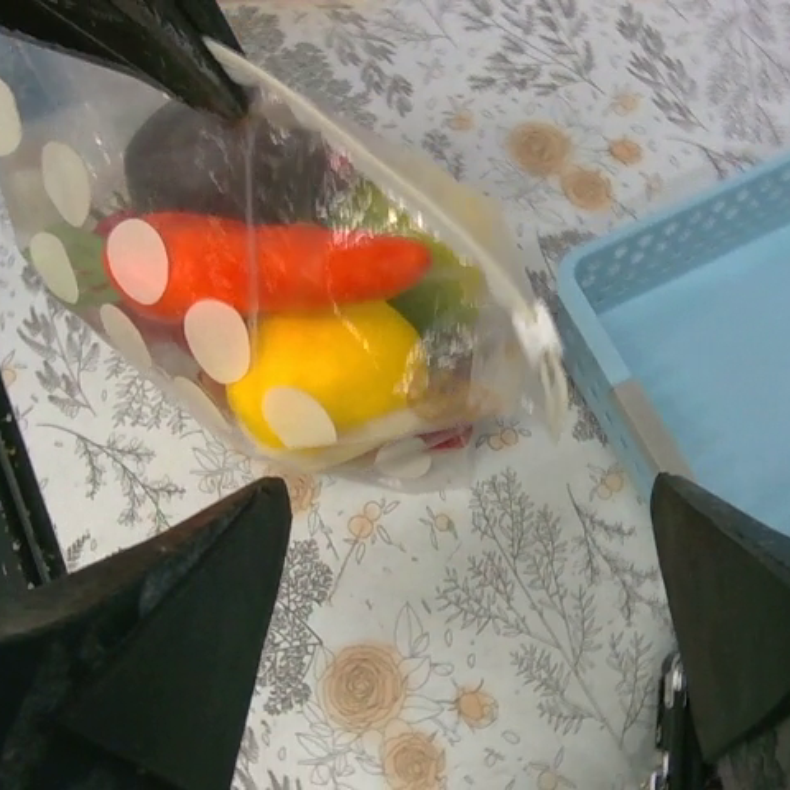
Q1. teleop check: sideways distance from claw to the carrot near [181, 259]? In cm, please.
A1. 9.6 cm to the left

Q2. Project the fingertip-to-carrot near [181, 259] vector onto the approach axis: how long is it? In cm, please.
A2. 10.6 cm

